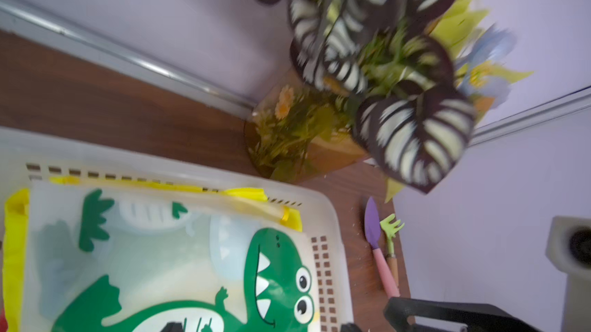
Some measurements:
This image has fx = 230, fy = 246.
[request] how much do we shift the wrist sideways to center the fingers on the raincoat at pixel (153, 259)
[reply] left: 7.2 centimetres
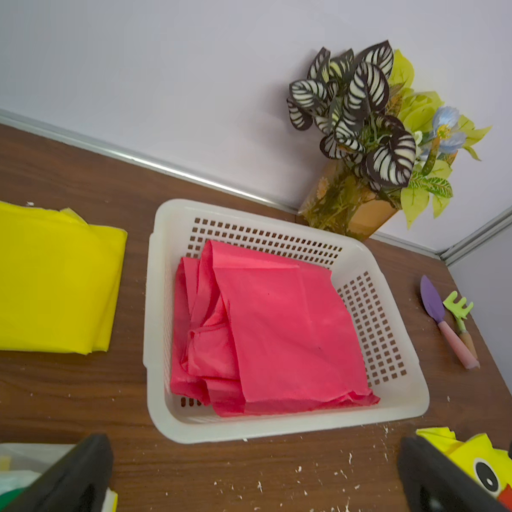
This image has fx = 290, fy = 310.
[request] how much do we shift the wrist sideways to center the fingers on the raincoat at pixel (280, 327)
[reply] right: 3.2 centimetres
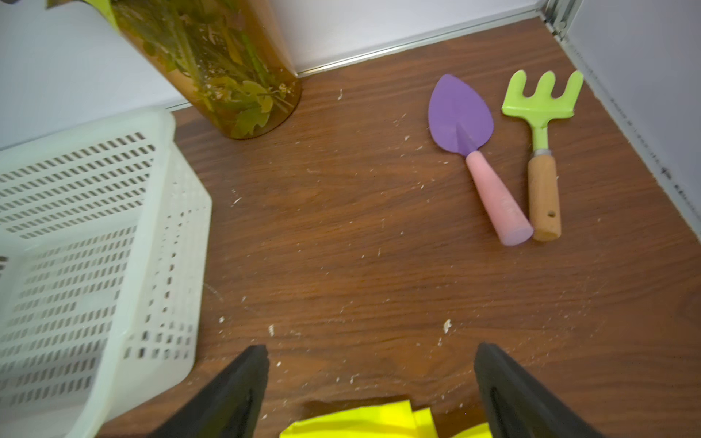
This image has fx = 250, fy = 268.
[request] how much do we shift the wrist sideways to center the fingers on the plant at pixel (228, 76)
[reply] left: 15.6 centimetres
